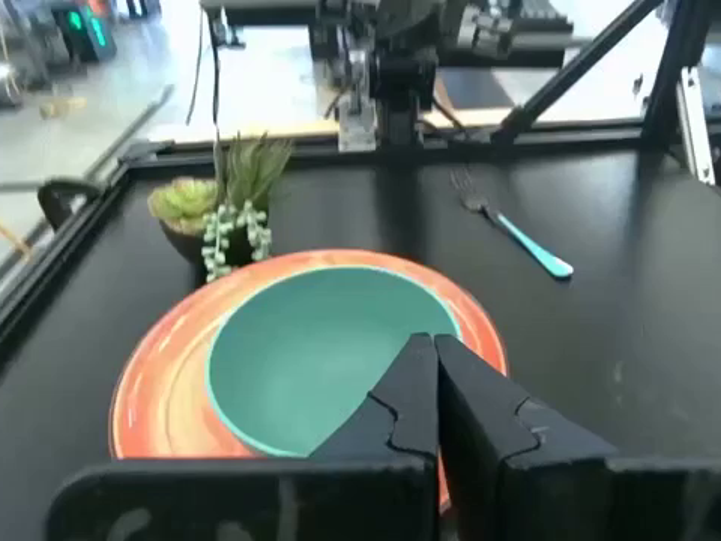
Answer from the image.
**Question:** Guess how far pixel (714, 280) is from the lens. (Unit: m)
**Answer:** 0.414

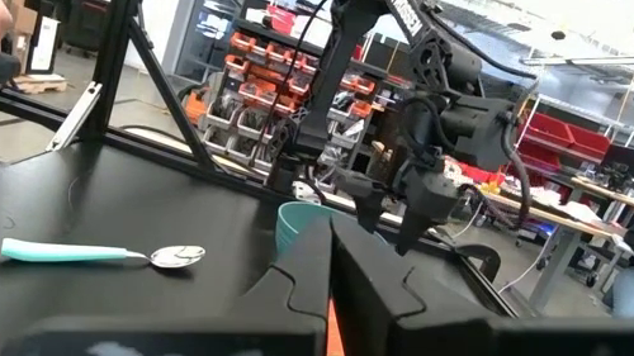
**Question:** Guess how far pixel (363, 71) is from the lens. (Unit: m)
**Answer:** 2.539

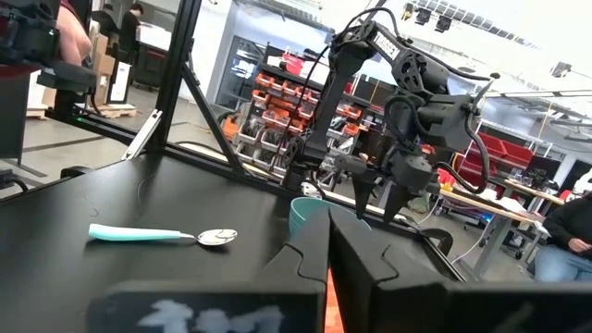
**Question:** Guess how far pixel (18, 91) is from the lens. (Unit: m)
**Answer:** 2.017

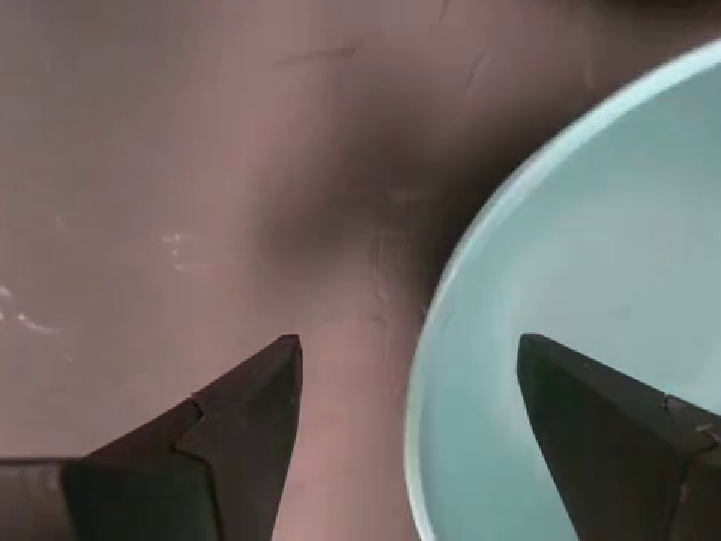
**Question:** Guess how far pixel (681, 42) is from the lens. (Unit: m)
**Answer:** 0.137

